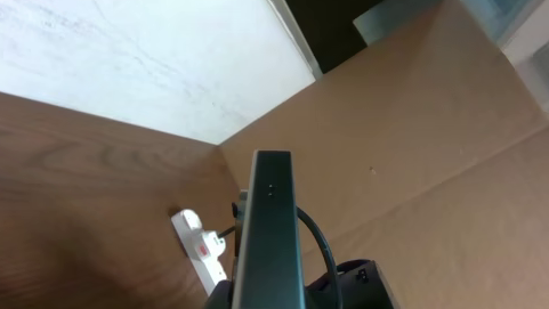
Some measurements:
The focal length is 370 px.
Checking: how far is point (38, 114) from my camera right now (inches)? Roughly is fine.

Somewhere near 20in.

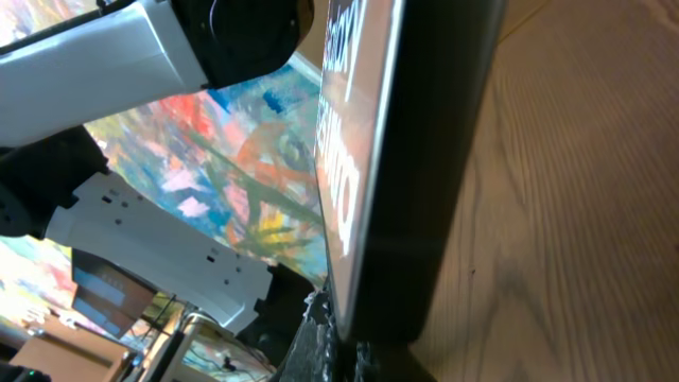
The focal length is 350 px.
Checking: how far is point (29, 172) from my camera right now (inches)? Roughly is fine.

Somewhere near 10in.

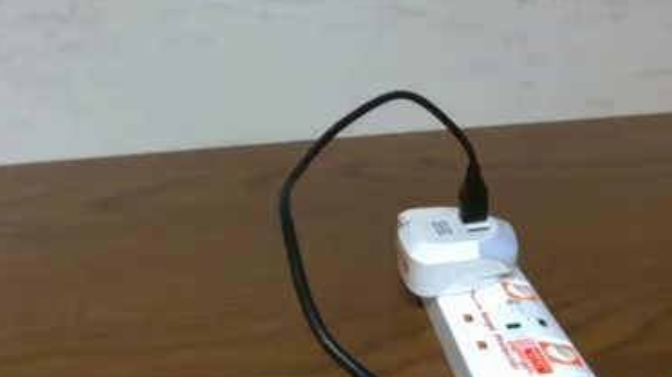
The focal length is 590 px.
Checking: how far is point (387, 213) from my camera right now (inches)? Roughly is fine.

Somewhere near 19in.

